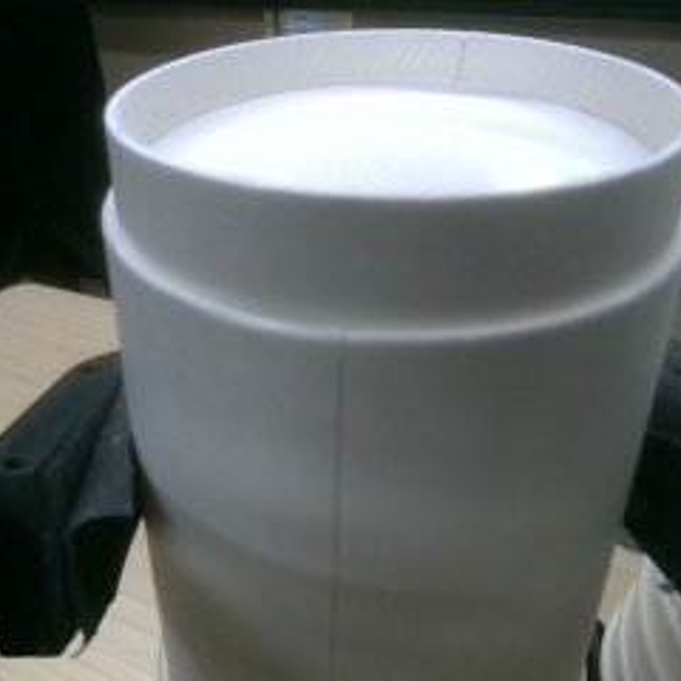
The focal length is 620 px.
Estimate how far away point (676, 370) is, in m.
0.086
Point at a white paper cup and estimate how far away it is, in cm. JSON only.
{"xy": [398, 282], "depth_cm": 4.7}
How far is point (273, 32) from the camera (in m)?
1.521
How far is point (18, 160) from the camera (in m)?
1.319
